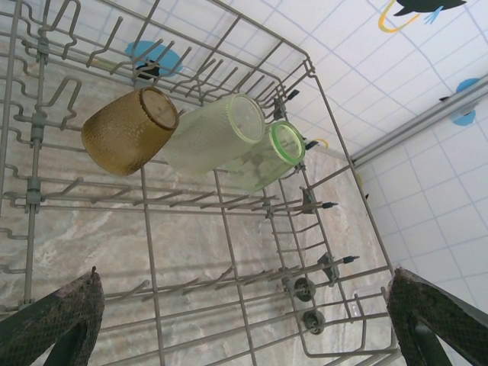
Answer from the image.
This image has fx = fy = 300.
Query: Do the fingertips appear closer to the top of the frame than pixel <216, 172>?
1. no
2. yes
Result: 1.
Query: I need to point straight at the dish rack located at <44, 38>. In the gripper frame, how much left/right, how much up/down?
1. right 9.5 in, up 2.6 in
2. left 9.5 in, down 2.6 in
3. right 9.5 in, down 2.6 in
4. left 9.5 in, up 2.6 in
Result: 4.
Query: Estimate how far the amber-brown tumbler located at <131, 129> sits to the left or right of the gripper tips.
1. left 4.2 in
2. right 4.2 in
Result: 1.
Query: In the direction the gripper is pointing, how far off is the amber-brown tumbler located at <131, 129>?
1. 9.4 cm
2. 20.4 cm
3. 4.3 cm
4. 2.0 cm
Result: 2.
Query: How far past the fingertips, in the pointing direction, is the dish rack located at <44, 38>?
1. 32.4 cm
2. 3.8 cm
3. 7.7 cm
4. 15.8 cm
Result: 1.
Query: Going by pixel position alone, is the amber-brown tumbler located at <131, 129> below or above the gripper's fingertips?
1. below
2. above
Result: 2.
